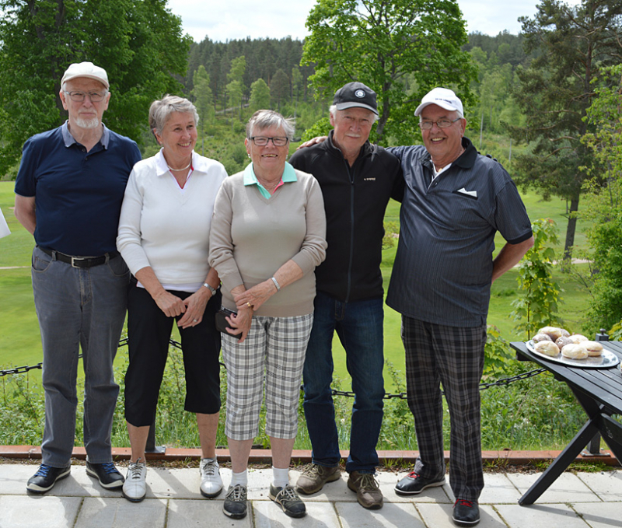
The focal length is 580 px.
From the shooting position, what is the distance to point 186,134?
3.12 meters

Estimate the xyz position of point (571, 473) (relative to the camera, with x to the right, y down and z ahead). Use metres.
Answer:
(1.69, 1.36, 3.76)

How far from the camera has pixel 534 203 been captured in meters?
47.9

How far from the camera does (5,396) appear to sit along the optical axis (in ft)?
16.9

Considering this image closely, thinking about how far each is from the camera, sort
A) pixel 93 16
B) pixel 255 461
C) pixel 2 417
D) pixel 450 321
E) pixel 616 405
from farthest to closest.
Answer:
1. pixel 93 16
2. pixel 2 417
3. pixel 255 461
4. pixel 450 321
5. pixel 616 405

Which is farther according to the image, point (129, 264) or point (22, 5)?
point (22, 5)

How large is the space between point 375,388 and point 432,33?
18649 millimetres

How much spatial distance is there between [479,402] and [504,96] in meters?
81.3

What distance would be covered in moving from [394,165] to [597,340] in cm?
183

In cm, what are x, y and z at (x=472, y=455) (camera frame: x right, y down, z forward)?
(90, 107, 324)

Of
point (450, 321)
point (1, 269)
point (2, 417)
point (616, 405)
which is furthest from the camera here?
point (1, 269)

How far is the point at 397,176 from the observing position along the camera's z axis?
136 inches

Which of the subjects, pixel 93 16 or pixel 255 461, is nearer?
pixel 255 461

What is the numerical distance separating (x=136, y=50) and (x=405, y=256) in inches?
765

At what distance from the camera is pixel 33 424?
4699mm

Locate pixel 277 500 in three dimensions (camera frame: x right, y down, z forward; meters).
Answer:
(-0.18, 1.32, 3.24)

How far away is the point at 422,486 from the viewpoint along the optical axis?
11.4 ft

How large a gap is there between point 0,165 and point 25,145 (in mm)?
16469

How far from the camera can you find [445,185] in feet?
10.4

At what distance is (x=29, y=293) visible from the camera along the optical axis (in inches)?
693

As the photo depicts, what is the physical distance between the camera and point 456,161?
317cm

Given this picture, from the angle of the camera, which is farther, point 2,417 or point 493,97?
point 493,97

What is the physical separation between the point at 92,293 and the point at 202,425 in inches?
38.9
